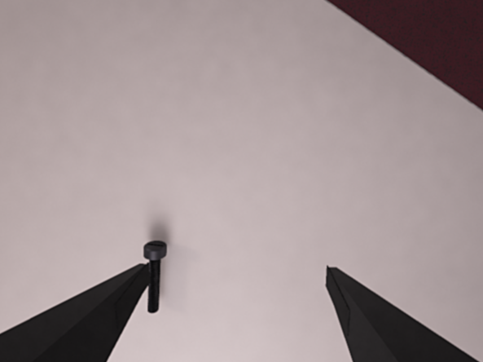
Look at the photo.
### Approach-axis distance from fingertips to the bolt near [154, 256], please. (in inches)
About 3 in

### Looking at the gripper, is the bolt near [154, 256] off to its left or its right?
Left

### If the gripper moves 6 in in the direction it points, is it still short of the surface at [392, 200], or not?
No

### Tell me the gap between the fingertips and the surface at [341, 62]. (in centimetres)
About 17 cm

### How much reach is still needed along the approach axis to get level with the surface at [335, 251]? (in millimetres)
About 94 mm

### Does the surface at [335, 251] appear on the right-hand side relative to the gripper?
Yes

